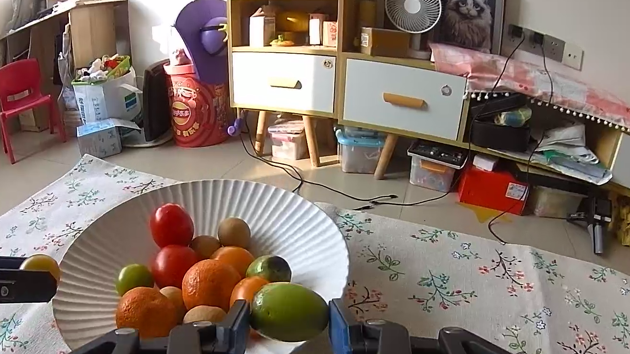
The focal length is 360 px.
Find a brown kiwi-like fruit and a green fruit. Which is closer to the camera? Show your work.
Brown kiwi-like fruit: at (234, 232), depth ≈ 26.7 cm
Green fruit: at (286, 311), depth ≈ 13.1 cm
Compare the depths: 13.1 < 26.7
Closer: green fruit
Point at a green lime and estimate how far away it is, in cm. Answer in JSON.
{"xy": [133, 275], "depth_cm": 22.2}
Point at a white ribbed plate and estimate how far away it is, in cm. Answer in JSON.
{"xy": [289, 227], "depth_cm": 27.9}
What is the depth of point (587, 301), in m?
0.230
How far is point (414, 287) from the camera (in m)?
0.264
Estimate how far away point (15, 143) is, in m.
1.620
